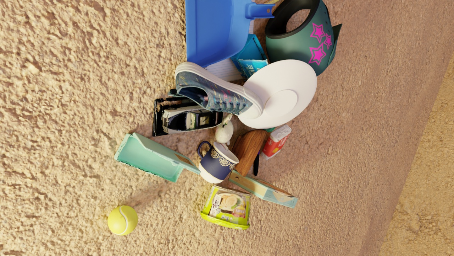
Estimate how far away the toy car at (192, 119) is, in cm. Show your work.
Edge pixels: (152, 120), (223, 113)
True size ≈ 17.2 cm
Size in pixels = sqrt((223 - 152)^2 + (120 - 113)^2) = 71 px
Focal length ≈ 330 px
Distance from the camera = focal length * true size / size in pixels = 330 * 17.2 / 71 = 79.9 cm
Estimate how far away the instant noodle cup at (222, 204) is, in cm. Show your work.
Edge pixels: (200, 212), (249, 224)
True size ≈ 14.5 cm
Size in pixels = sqrt((249 - 200)^2 + (224 - 212)^2) = 50 px
Distance from the camera = focal length * true size / size in pixels = 330 * 14.5 / 50 = 95.7 cm
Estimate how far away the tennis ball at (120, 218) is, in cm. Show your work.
Edge pixels: (107, 220), (137, 220)
True size ≈ 6.9 cm
Size in pixels = 137 - 107 = 30 px
Distance from the camera = focal length * true size / size in pixels = 330 * 6.9 / 30 = 75.9 cm
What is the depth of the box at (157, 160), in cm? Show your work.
Edge pixels: (122, 140), (199, 174)
True size ≈ 19.1 cm
Size in pixels = sqrt((199 - 122)^2 + (174 - 140)^2) = 84 px
Distance from the camera = focal length * true size / size in pixels = 330 * 19.1 / 84 = 75.0 cm
